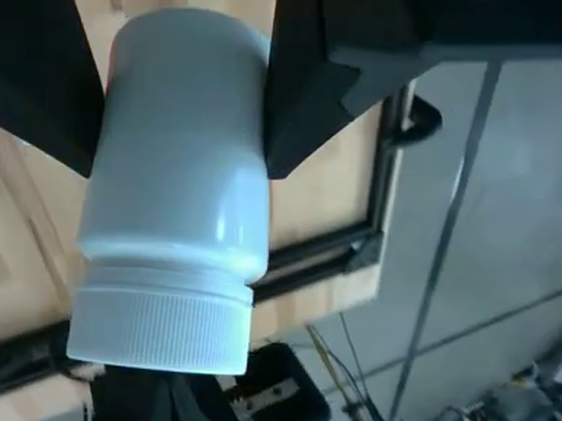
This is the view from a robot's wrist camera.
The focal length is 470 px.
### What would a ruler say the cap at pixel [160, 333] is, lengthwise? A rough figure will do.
3 cm

